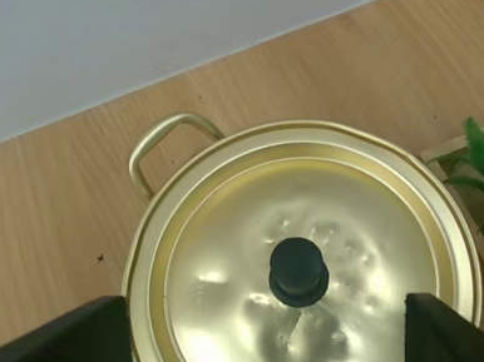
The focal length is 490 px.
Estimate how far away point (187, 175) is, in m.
0.256
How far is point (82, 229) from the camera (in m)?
0.326
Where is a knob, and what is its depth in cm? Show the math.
Position in the image: (297, 271)
Edge pixels: (270, 272), (327, 272)
Span in pixels = 327 − 270 = 57 px
Actual span ≈ 2.5 cm
Depth = focal length × actual span / span in pixels = 490 × 2.5 / 57 = 21.5 cm
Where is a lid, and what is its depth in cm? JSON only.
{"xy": [324, 310], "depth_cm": 22.4}
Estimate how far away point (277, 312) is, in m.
0.225
